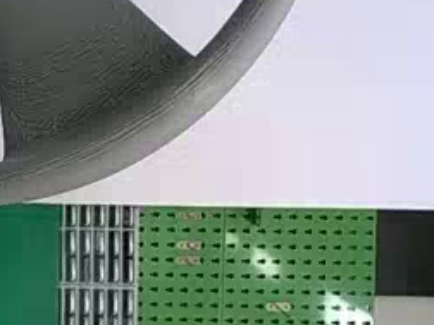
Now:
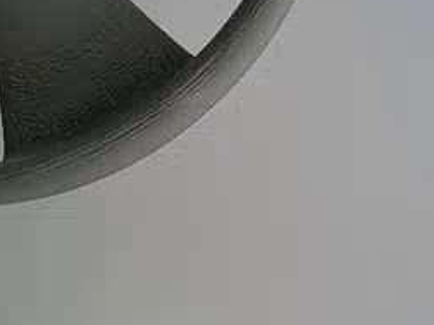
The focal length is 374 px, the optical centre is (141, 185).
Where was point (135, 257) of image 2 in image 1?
hidden
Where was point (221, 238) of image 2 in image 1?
hidden
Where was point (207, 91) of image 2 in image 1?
moved
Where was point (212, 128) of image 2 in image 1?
out of view
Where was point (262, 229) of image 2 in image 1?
hidden
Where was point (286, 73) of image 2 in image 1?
out of view
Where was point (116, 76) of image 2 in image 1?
moved
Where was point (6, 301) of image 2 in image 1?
hidden
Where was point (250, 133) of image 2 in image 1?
out of view
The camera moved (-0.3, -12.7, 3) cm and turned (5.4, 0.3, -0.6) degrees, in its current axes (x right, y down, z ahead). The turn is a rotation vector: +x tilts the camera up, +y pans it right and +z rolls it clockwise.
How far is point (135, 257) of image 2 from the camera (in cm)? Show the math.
Same point in image 1: hidden, so can't triangulate
Depth by eye ~ 32.7 cm
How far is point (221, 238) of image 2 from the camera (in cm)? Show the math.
Same point in image 1: hidden, so can't triangulate
Depth by eye ~ 32.6 cm
